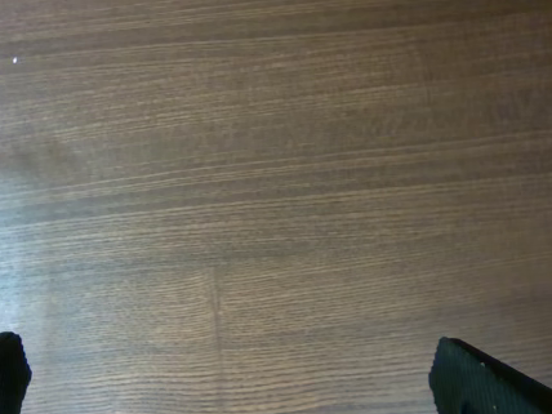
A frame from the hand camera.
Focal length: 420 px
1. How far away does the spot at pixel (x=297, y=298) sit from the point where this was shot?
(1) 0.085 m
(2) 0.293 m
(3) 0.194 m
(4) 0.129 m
(2) 0.293 m
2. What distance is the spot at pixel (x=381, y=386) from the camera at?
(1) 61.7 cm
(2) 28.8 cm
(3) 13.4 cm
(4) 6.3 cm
(2) 28.8 cm
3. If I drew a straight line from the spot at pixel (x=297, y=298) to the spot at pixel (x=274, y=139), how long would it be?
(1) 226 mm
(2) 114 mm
(2) 114 mm
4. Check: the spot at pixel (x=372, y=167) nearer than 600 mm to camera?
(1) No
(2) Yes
(2) Yes
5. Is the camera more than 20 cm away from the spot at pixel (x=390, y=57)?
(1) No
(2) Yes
(2) Yes
